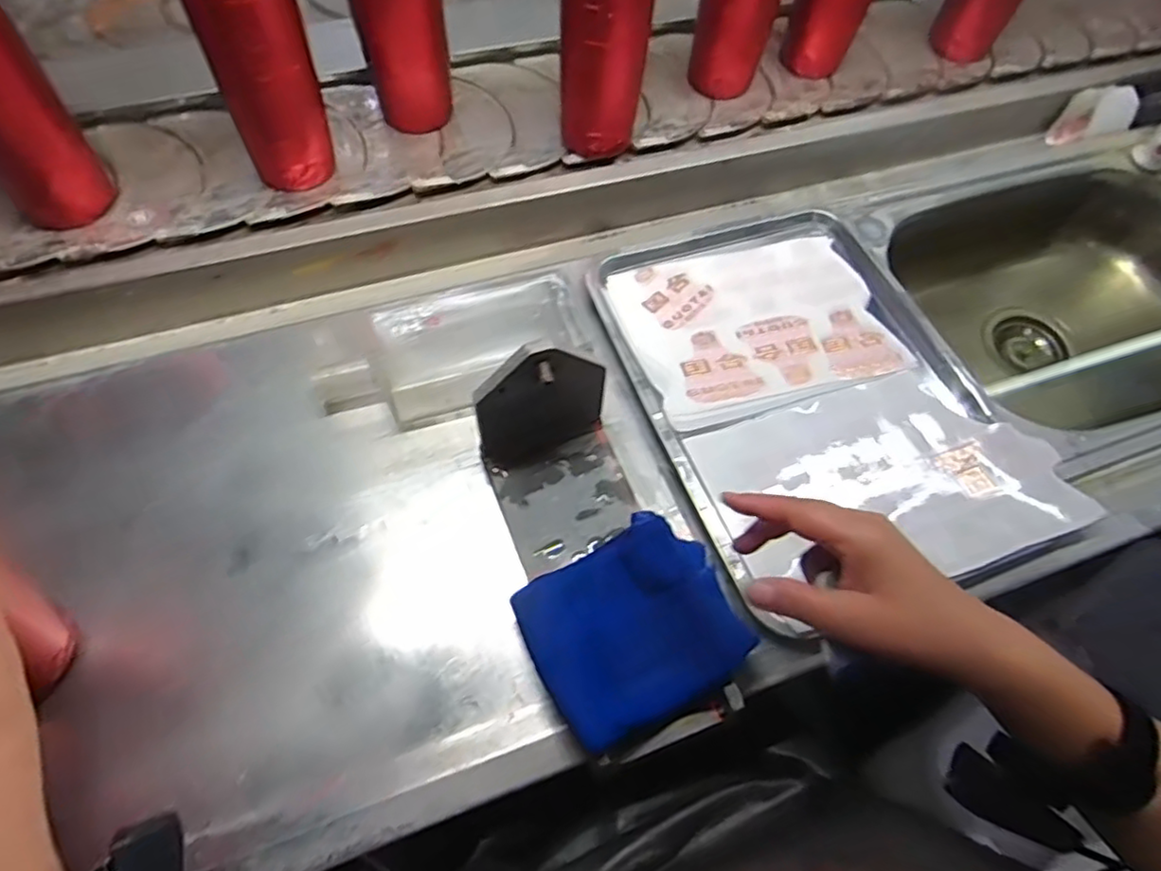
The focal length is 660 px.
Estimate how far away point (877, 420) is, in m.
0.551
